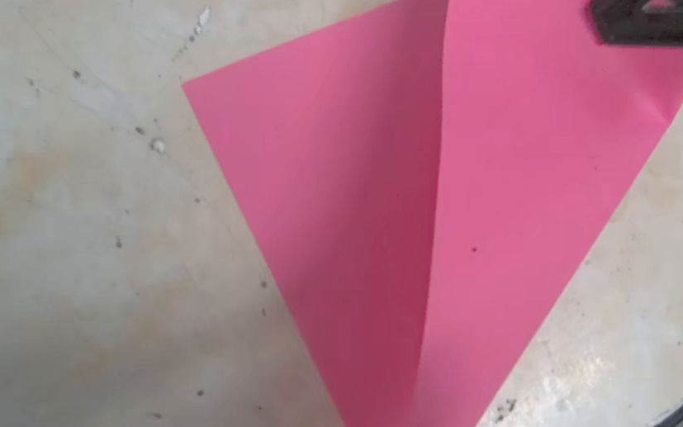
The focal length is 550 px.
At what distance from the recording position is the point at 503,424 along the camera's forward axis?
188 millimetres

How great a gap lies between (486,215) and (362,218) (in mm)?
45

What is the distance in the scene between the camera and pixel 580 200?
0.20m

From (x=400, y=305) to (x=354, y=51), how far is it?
0.08 metres

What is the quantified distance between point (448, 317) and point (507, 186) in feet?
0.16

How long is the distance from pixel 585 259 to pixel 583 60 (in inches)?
2.74

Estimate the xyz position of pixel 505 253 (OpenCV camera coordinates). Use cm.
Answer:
(6.0, 1.4, 19.4)

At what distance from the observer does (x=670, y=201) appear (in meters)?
0.21

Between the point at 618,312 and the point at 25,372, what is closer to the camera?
the point at 25,372

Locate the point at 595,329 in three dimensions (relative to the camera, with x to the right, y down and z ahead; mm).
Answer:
(95, 41, 197)

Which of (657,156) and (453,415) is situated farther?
(657,156)

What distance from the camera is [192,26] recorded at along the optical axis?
187 mm

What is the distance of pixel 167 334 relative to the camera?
0.18 m

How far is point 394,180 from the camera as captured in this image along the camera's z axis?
0.19 meters

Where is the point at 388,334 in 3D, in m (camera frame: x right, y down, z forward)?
(0.017, 0.037, 0.185)

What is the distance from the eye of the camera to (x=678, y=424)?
0.20m

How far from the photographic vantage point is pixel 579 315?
0.646 feet

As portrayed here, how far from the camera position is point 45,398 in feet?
0.56

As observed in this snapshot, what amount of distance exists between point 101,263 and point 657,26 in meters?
0.18

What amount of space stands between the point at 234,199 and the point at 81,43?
0.210 ft
